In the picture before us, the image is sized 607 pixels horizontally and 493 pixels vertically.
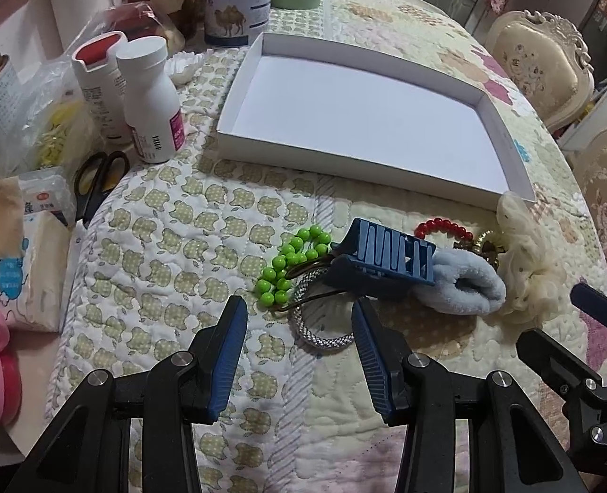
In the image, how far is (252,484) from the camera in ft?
0.471

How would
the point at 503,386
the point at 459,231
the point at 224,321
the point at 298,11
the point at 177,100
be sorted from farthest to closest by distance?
the point at 298,11
the point at 459,231
the point at 177,100
the point at 224,321
the point at 503,386

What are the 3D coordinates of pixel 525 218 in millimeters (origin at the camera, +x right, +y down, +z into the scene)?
(193, -23, 199)

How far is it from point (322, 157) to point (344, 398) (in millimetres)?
181

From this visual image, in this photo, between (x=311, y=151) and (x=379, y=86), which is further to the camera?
(x=379, y=86)

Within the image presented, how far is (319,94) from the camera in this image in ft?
0.976

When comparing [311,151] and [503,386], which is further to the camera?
[311,151]

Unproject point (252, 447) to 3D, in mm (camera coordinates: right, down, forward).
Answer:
(-32, 132, 155)

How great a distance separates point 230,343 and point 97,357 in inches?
5.73

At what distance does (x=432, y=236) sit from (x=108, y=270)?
0.268 metres

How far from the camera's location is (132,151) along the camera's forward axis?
0.231 m

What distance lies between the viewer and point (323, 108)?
28.7 cm

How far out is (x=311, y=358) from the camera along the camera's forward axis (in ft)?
0.615

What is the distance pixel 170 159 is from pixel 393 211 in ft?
0.669

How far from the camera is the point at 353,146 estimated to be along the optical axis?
0.269m

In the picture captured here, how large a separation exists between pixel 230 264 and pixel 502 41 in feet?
3.864

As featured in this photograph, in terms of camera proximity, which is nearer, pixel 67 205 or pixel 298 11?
pixel 67 205

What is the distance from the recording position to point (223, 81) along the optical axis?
29.2 centimetres

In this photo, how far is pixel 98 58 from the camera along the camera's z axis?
152 mm

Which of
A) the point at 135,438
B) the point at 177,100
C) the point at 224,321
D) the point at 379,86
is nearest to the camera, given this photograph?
the point at 224,321

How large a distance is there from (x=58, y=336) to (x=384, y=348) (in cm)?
23.0

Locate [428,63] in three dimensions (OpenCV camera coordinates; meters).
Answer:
(0.215, -0.310, 0.393)

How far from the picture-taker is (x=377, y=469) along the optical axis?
6.21 inches
